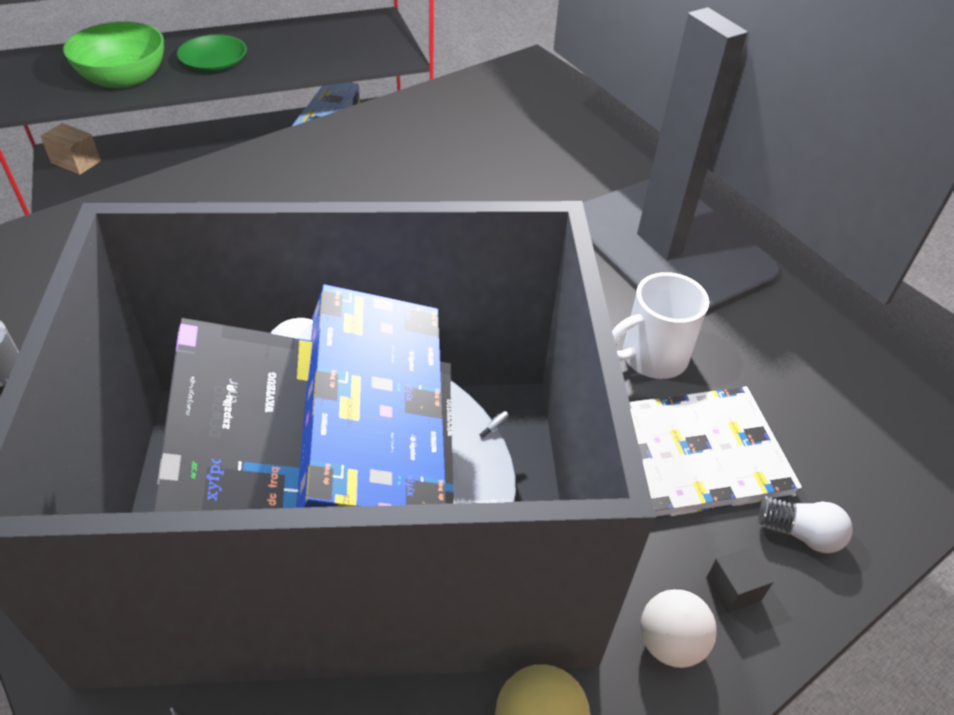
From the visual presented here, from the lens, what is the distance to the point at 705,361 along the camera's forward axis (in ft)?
2.841

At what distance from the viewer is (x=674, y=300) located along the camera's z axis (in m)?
0.853

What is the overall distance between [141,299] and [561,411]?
1.241ft

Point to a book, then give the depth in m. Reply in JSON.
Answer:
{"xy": [709, 452], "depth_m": 0.769}

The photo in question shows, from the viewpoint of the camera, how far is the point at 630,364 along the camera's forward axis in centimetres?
85.7

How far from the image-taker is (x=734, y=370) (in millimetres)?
860

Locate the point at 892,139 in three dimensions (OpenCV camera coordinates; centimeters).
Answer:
(34.3, -18.0, 68.0)

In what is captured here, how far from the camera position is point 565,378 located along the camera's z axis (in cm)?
69.7

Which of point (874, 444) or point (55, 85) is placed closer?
point (874, 444)

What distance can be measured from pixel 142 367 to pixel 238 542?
334 mm

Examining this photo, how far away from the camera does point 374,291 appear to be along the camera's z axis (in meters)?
0.726

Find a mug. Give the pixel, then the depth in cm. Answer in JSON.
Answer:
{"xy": [659, 335], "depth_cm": 80.4}

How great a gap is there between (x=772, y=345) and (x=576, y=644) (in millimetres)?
431

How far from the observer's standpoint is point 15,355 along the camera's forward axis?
69.4 cm

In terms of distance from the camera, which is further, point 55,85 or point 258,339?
point 55,85

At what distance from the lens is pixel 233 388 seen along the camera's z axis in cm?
56.8

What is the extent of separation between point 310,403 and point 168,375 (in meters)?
0.297

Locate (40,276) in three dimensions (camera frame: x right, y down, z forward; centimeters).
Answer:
(-48.2, -8.9, 91.3)

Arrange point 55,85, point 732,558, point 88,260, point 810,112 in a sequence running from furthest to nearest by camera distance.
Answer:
1. point 55,85
2. point 810,112
3. point 732,558
4. point 88,260
